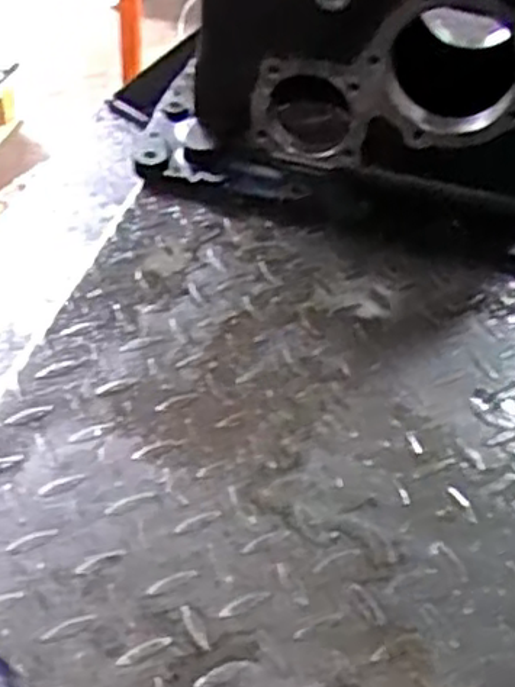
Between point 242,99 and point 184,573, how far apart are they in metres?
0.415

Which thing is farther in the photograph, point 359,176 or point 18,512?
point 359,176

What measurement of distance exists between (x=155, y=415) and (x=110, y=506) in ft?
0.239

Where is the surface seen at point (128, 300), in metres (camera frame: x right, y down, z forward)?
(-0.094, -0.031, 0.667)

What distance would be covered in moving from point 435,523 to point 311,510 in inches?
3.02

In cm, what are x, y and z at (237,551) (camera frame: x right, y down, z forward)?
(-1.2, 12.1, 52.5)

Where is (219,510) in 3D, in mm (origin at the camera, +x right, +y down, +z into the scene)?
(-22, 100, 542)

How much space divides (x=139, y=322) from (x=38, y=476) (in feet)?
0.474

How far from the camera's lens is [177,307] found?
667mm

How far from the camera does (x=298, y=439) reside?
22.97 inches

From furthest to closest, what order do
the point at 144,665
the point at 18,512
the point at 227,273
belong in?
the point at 227,273 > the point at 18,512 > the point at 144,665

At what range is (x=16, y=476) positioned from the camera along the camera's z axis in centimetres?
55.2

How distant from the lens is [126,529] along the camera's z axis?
0.532 metres

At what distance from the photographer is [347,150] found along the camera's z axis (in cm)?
75.4

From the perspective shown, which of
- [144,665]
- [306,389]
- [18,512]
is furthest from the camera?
[306,389]

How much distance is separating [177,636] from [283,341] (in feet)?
0.767

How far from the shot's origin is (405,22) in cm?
67.4

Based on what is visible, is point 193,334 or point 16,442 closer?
point 16,442

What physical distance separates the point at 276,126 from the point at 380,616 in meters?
0.428

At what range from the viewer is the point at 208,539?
52.8 cm

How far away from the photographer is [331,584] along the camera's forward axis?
51.0cm

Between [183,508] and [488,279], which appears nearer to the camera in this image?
[183,508]

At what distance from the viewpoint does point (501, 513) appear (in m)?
0.559
